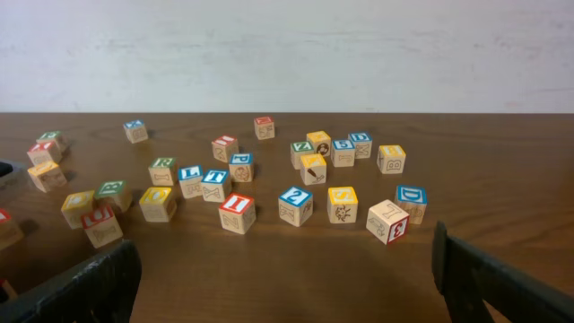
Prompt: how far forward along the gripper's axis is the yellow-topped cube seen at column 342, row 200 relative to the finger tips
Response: ~20.2cm

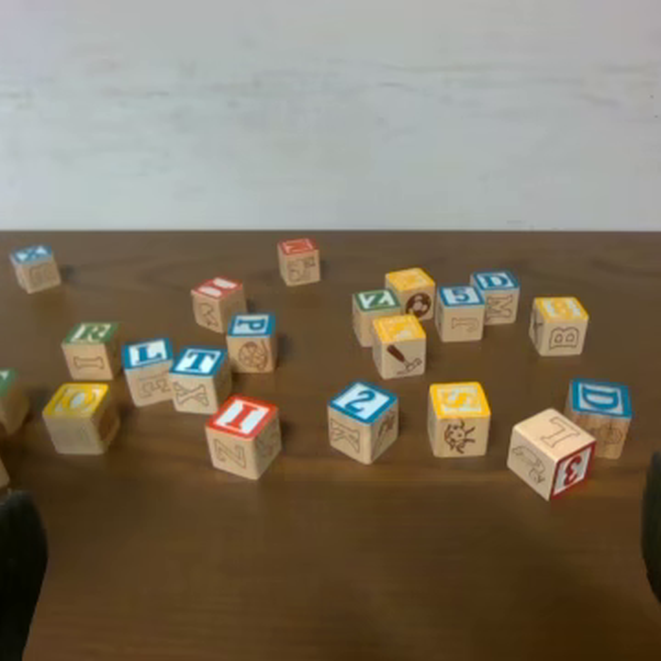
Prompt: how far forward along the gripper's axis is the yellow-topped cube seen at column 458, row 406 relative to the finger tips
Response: ~20.5cm

